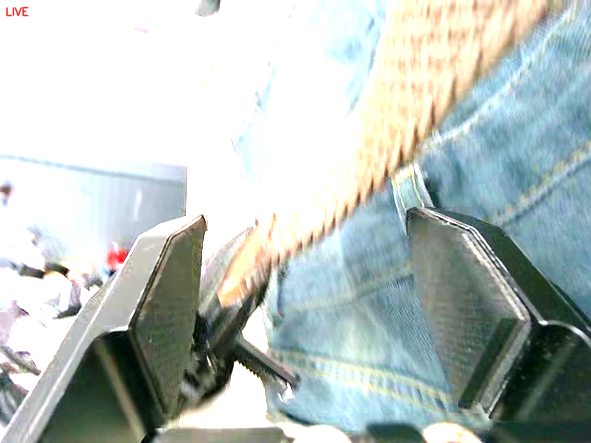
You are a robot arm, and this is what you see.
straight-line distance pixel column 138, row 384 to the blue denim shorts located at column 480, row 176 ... 0.143 meters
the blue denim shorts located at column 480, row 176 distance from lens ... 0.148 meters
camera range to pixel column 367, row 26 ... 0.242 meters
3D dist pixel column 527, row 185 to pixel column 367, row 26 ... 0.169 meters
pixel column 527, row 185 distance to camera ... 0.128 meters
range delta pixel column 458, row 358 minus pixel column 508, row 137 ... -0.065 meters
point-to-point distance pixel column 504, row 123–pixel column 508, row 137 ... 0.006 meters
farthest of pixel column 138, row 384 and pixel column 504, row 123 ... Pixel column 504, row 123
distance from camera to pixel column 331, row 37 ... 0.293 meters
